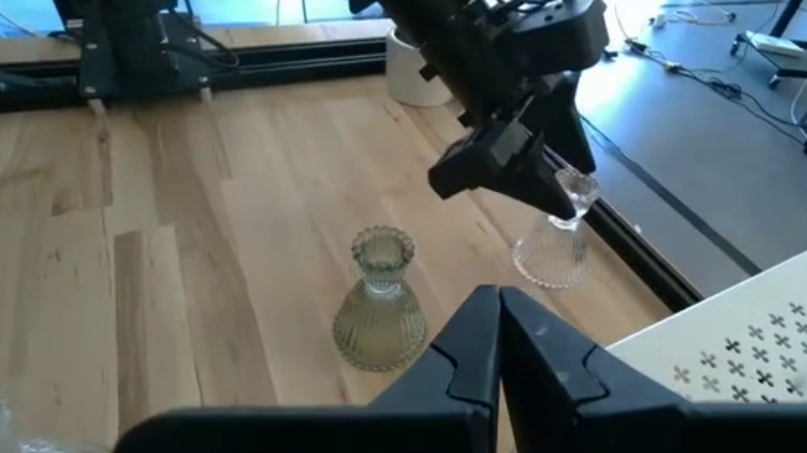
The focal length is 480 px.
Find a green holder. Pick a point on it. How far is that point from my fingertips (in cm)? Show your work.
Where the fingertips would meet: pixel (506, 302), depth: about 10.9 cm
Green holder: pixel (377, 302), depth: about 31.8 cm
Ahead = object depth - fingertip depth = 31.8 - 10.9 = 20.9 cm
Right of the fingertips: about -6.6 cm
Down from the fingertips: about 3.6 cm
Distance = sqrt(ahead^2 + right^2 + down^2) = sqrt(20.9^2 + (-6.6)^2 + 3.6^2) = 22.2 cm
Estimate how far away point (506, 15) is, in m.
0.31
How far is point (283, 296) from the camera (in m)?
0.36
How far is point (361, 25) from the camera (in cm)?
72.7
